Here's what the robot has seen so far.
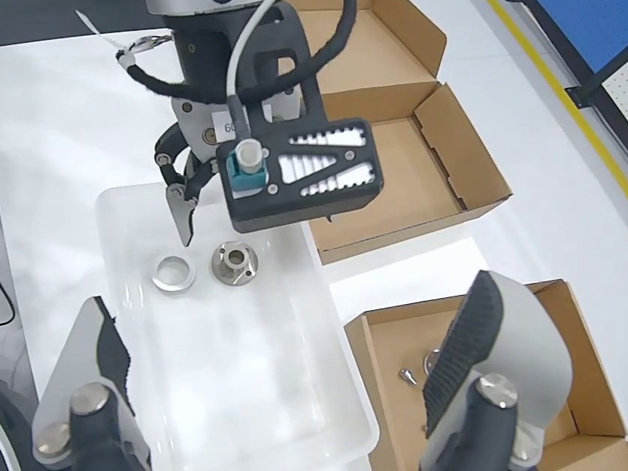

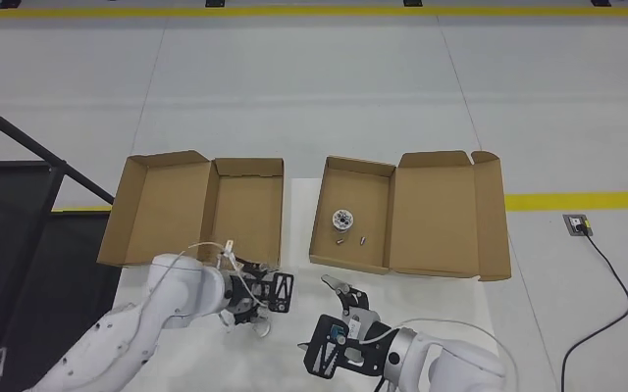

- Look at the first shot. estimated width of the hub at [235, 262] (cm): 5.3
